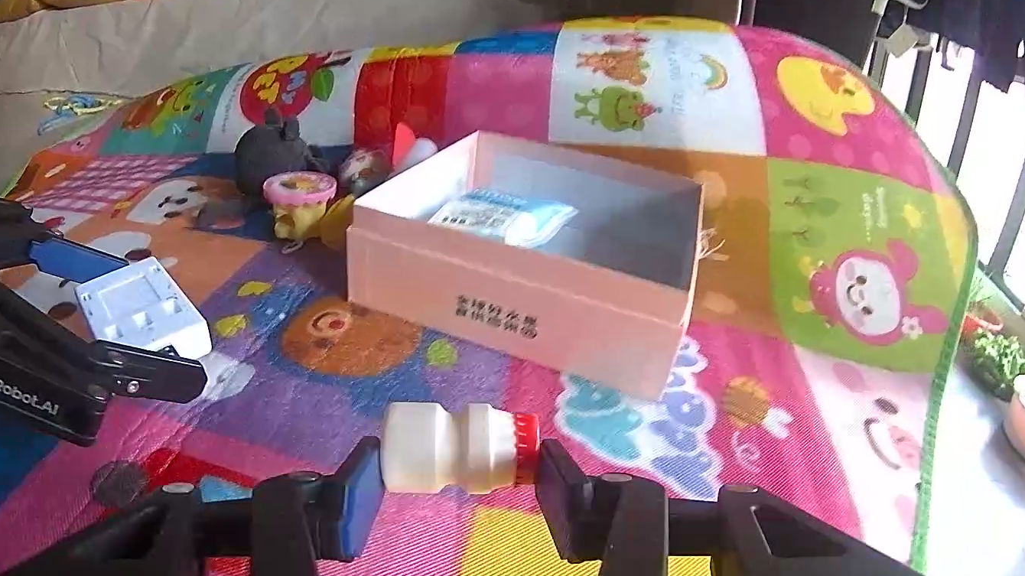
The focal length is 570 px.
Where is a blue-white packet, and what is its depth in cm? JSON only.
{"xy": [504, 213], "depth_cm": 38.1}
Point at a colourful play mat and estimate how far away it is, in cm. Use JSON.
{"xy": [856, 229], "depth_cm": 41.1}
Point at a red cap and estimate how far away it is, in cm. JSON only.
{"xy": [526, 449], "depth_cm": 12.9}
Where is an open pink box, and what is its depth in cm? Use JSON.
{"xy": [512, 297], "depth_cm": 30.5}
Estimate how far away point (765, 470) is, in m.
0.258
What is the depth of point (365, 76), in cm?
55.5
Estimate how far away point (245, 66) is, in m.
0.653
